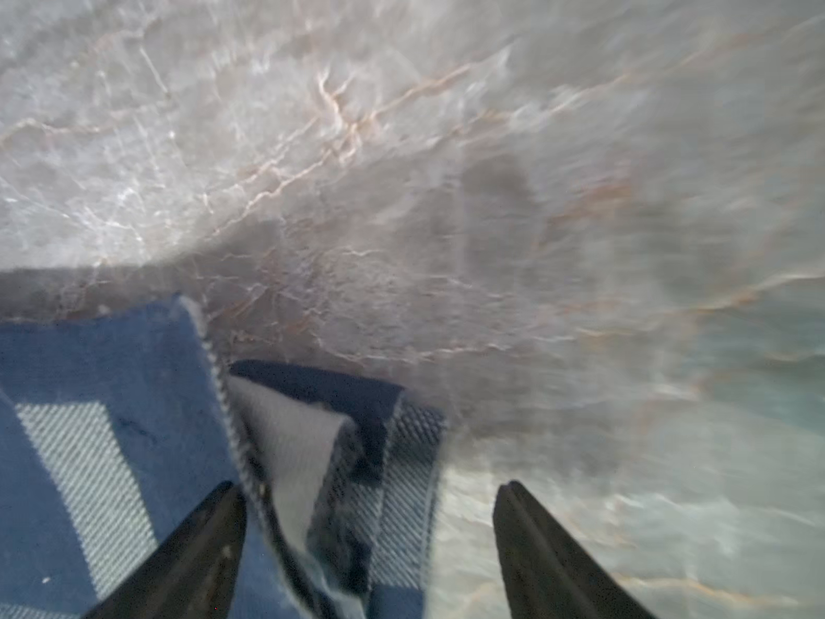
What vertical offset, in the gripper frame, lies between the navy striped cloth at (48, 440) and the gripper's approach axis in mm? Answer in JSON. Use signs: + is up.
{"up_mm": 3}
In which lateral direction, left or right, does the navy striped cloth sit relative to the gripper? Answer in JSON.
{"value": "left"}
Question for the scene: gripper goes 8 mm ahead in its facing direction — is the navy striped cloth still beyond it? Answer in JSON.
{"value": true}
